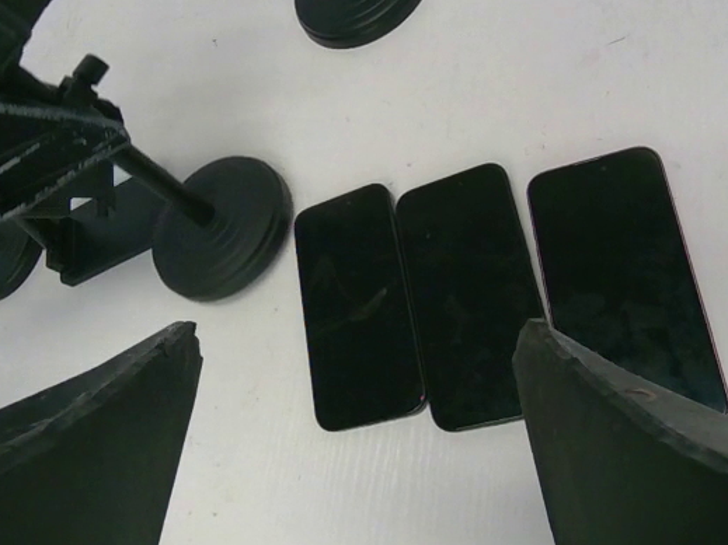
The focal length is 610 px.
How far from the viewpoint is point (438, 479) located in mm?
320

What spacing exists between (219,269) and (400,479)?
18.5 centimetres

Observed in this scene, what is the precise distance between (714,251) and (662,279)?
0.096 feet

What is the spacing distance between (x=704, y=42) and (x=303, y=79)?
26.8 cm

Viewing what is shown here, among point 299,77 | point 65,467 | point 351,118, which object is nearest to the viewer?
point 65,467

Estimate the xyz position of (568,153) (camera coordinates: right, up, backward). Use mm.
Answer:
(116, 68, -343)

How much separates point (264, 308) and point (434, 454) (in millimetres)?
150

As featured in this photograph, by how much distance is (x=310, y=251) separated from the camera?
393mm

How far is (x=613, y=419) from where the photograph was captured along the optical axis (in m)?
0.100

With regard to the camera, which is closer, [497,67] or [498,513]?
[498,513]

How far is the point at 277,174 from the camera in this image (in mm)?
426

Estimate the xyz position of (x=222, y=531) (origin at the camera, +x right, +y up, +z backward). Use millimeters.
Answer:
(-86, -157, -369)

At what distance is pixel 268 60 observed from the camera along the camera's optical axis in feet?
1.575

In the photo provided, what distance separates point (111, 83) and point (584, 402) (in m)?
0.575

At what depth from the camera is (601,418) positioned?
0.105 m

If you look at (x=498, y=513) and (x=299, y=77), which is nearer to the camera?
(x=498, y=513)

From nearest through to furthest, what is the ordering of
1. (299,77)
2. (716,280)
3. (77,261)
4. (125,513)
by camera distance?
(125,513), (716,280), (299,77), (77,261)

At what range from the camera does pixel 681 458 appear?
0.268 ft

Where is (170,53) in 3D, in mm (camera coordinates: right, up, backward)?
(-176, 198, -542)

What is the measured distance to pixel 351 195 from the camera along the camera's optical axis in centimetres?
39.1

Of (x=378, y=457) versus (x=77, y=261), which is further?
(x=77, y=261)

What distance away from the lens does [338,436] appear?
35.3 cm
